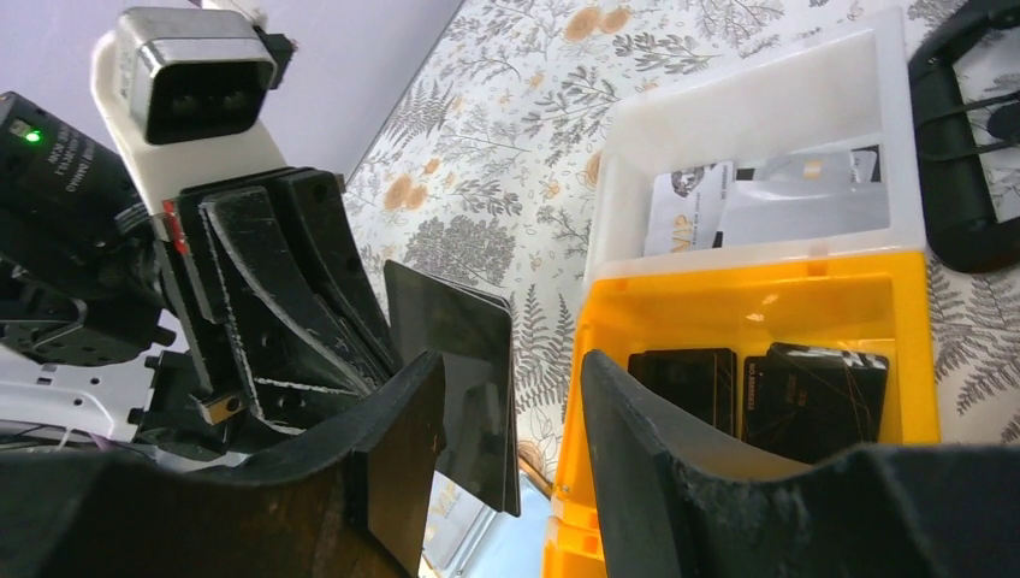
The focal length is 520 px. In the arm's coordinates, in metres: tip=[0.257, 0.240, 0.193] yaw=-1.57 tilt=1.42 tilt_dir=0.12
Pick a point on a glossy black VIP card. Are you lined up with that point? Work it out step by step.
Glossy black VIP card: pixel (448, 319)
Where the gripper would land, going straight down: (512, 358)
Gap right in the picture: about -0.021 m
Gap up in the picture: about 0.016 m
Picture right, in the arm's axes = (cos(yaw), sin(yaw)) = (cos(-1.57), sin(-1.57)) = (0.001, -1.000)
Picture up, in the arm's axes = (-sin(yaw), cos(yaw)) = (1.000, 0.001)
Move = gap right * picture right + gap up * picture up = -0.021 * (0.001, -1.000) + 0.016 * (1.000, 0.001) = (0.016, 0.021) m
New position = tip + move = (0.257, 0.240) + (0.016, 0.021) = (0.273, 0.261) m
Distance to move = sqrt(0.016^2 + 0.021^2) = 0.026 m
Lined up (within 0.02 m)? 0.026 >= 0.02, so no
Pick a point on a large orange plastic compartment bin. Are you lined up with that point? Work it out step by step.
Large orange plastic compartment bin: pixel (848, 304)
Where the gripper would land, going straight down: (512, 358)
Gap right in the picture: about 0.077 m
Gap up in the picture: about 0.046 m
Picture right, in the arm's axes = (cos(yaw), sin(yaw)) = (cos(-1.57), sin(-1.57)) = (0.001, -1.000)
Picture up, in the arm's axes = (-sin(yaw), cos(yaw)) = (1.000, 0.001)
Move = gap right * picture right + gap up * picture up = 0.077 * (0.001, -1.000) + 0.046 * (1.000, 0.001) = (0.046, -0.077) m
New position = tip + move = (0.257, 0.240) + (0.046, -0.077) = (0.303, 0.163) m
Distance to move = sqrt(0.046^2 + (-0.077)^2) = 0.090 m
Lined up (within 0.02 m)? 0.090 >= 0.02, so no
